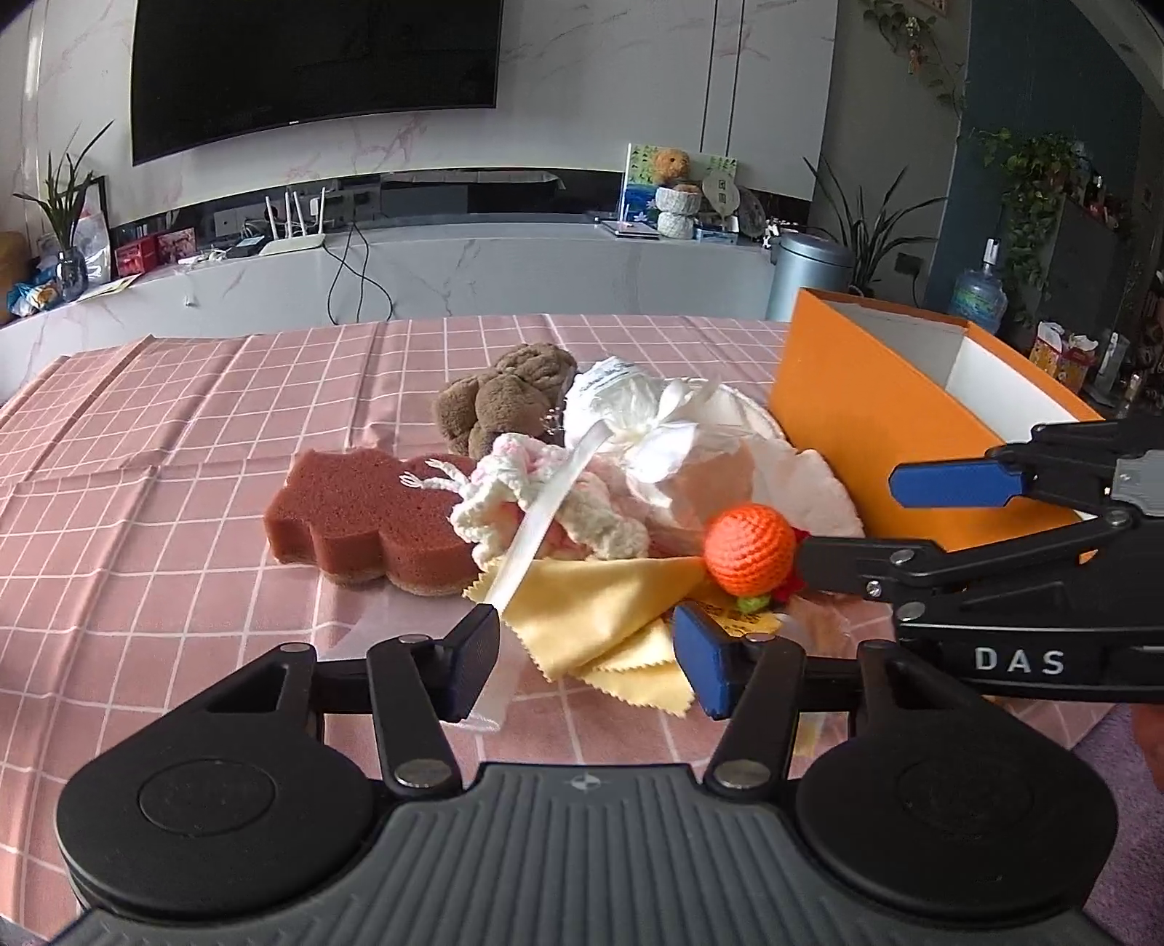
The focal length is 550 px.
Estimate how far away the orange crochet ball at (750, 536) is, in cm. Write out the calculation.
Real size: about 4.2 cm
Endpoints: (739, 598), (757, 503)
Apparent size = sqrt((757 - 739)^2 + (598 - 503)^2) = 97 px
Distance = focal length * real size / apparent size = 550 * 4.2 / 97 = 23.8 cm
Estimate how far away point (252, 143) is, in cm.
120.9
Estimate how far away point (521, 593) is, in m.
0.213
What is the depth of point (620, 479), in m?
0.233
